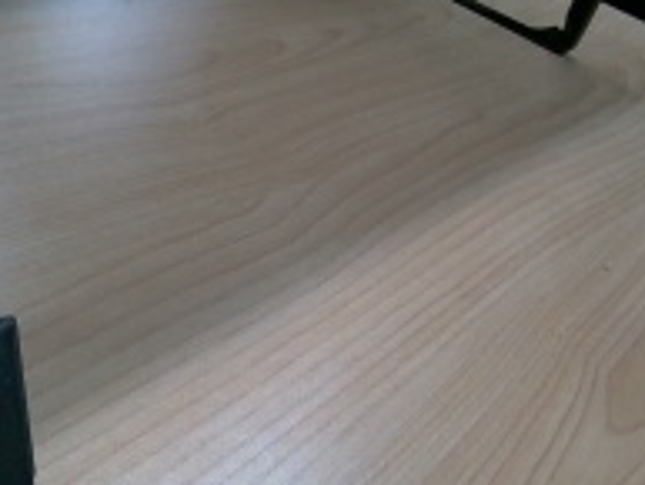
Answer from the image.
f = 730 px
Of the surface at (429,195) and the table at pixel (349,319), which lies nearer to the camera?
the table at pixel (349,319)

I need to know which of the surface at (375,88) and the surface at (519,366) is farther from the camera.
the surface at (375,88)

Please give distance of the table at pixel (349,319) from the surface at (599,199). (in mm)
around 187mm

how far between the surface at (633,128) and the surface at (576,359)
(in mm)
around 257mm

